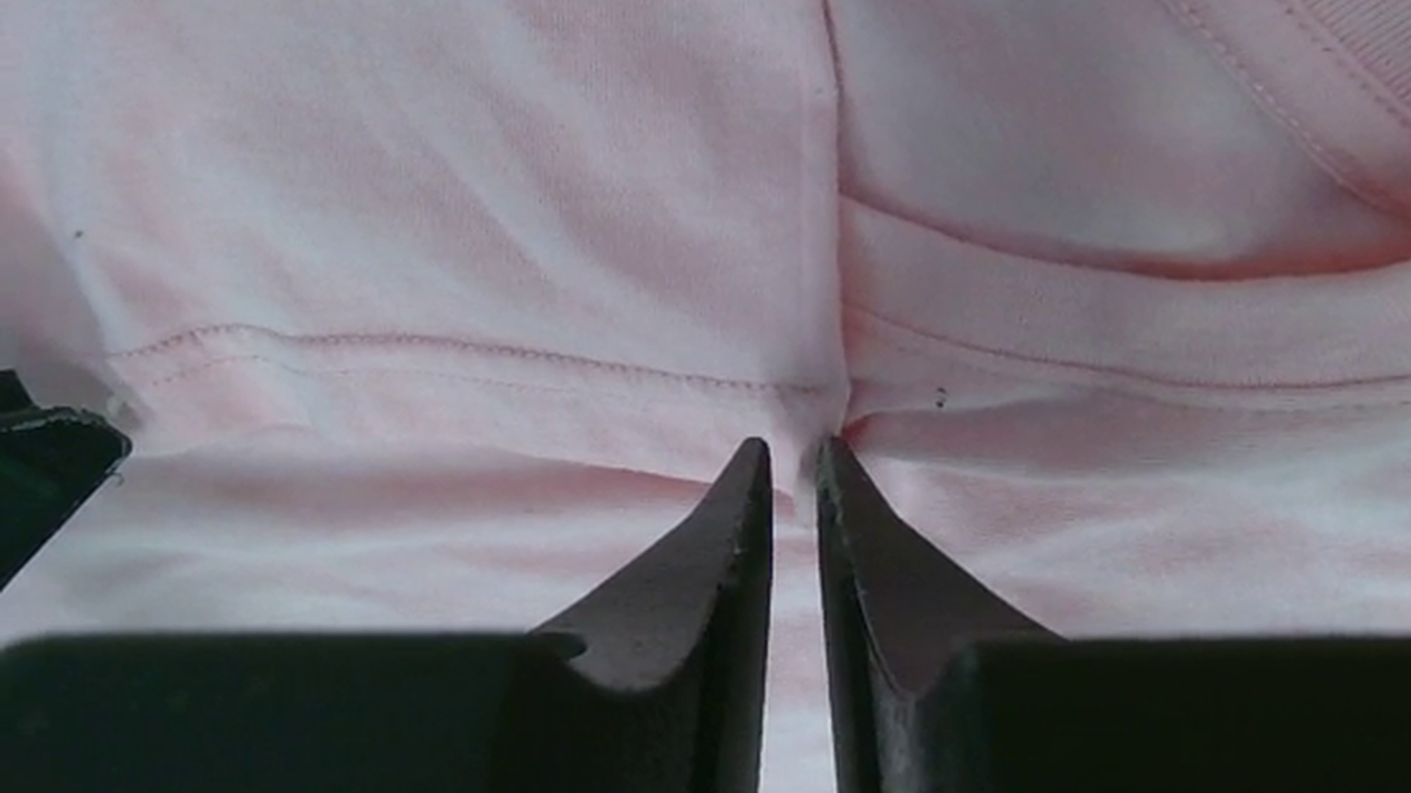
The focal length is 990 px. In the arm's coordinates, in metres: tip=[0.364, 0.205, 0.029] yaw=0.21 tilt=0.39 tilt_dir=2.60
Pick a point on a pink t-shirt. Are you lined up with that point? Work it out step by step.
Pink t-shirt: pixel (522, 118)
Where the gripper would land: (811, 430)
Offset right in the picture ≈ -0.040 m
Offset up in the picture ≈ 0.049 m
Picture right, in the arm's axes = (cos(yaw), sin(yaw)) = (cos(0.21), sin(0.21)) = (0.978, 0.208)
Picture up, in the arm's axes = (-sin(yaw), cos(yaw)) = (-0.208, 0.978)
Move = offset right × picture right + offset up × picture up = -0.040 × (0.978, 0.208) + 0.049 × (-0.208, 0.978) = (-0.049, 0.040) m
New position = tip + move = (0.364, 0.205) + (-0.049, 0.040) = (0.315, 0.245) m
Distance to move = √((-0.049)² + 0.040²) = 0.063 m
Lined up (within 0.02 m)? 0.063 ≥ 0.02, so no
